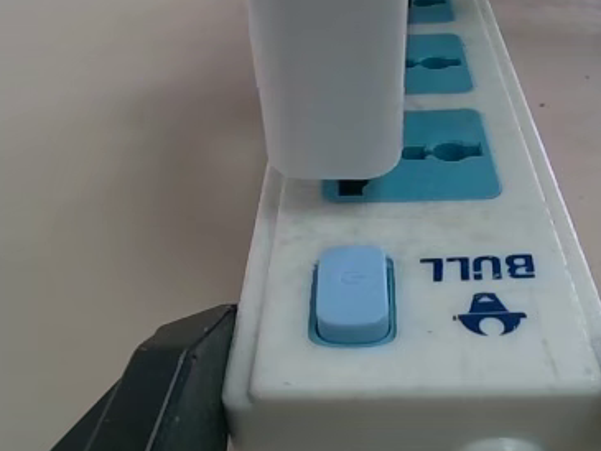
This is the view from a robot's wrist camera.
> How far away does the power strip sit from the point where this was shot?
3.7 in.
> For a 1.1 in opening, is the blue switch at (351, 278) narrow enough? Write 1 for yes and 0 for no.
1
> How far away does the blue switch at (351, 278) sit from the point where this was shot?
It's about 4.0 in away.
